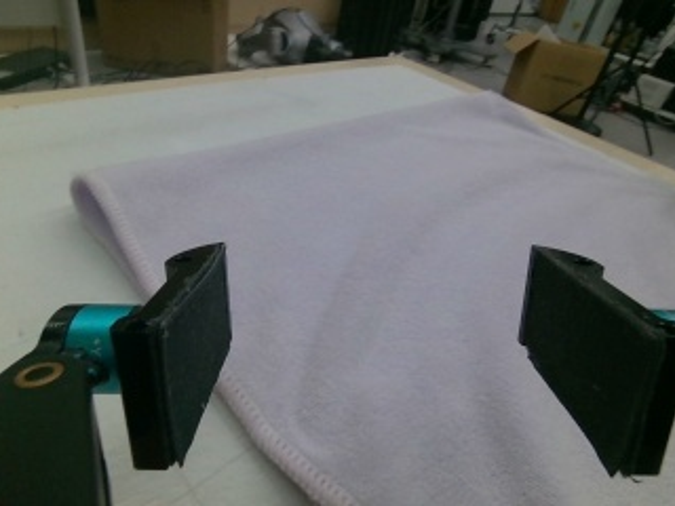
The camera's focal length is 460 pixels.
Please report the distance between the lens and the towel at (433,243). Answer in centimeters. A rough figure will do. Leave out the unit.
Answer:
25
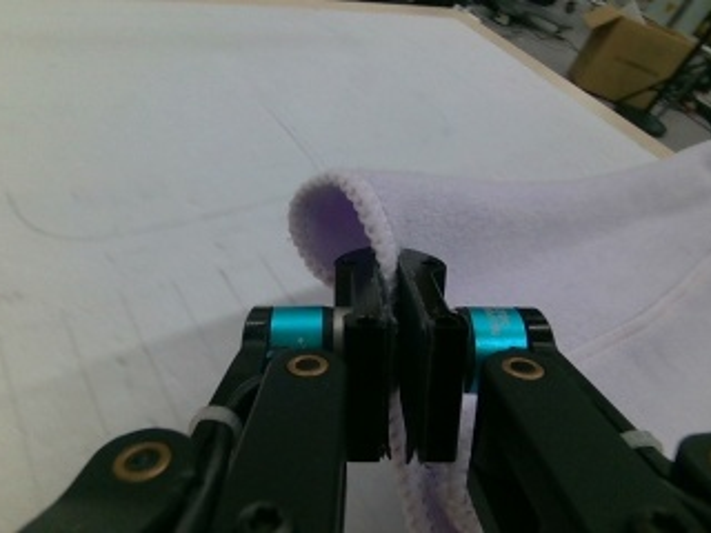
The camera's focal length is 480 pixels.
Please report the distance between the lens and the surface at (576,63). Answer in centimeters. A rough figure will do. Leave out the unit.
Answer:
266
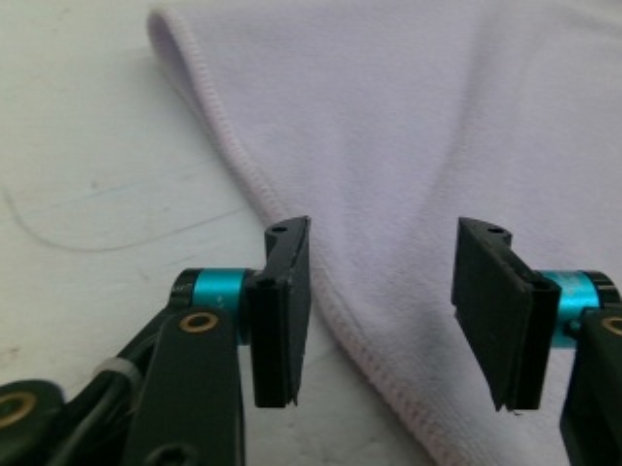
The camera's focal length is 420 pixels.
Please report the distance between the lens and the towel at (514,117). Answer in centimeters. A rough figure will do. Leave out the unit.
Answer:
20
